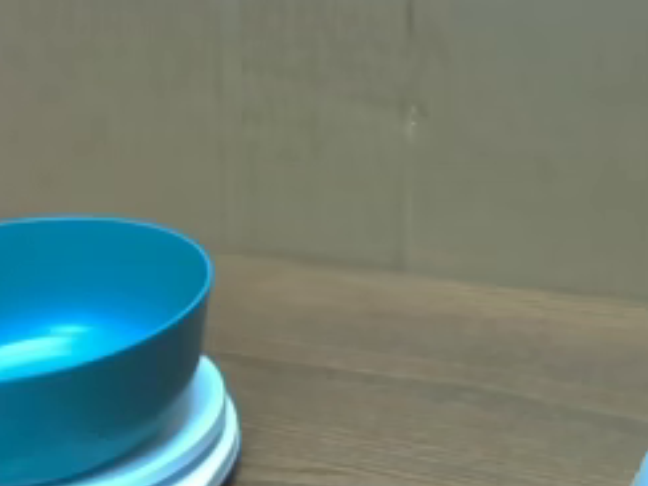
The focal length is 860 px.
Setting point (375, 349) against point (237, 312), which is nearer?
point (375, 349)

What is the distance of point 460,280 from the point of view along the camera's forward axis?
63.9cm

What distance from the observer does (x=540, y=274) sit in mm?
617

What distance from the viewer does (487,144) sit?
1.973 ft

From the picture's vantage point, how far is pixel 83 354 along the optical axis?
450 millimetres

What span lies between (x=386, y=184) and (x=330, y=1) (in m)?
0.13

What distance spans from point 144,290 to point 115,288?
18mm

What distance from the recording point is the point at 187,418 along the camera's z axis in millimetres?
397

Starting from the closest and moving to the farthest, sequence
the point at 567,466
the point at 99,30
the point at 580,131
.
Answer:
the point at 567,466 → the point at 580,131 → the point at 99,30

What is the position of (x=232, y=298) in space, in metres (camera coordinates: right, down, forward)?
(-0.063, 0.040, 0.616)

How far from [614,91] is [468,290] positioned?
6.72 inches

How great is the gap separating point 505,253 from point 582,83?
133 mm

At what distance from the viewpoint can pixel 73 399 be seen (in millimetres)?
327

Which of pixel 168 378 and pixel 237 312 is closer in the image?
pixel 168 378

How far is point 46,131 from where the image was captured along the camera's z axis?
733 millimetres

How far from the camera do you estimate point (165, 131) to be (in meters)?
0.69

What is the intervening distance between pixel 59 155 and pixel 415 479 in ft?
1.49

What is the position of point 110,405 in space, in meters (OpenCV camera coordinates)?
(-0.082, 0.063, 0.340)

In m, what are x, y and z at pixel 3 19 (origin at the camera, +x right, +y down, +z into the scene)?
(-0.248, -0.174, 0.710)

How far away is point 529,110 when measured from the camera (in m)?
0.58

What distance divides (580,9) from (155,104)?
32.7 cm

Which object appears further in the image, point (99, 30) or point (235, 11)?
point (99, 30)

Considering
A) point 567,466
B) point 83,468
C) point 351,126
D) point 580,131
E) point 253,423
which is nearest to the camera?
point 83,468
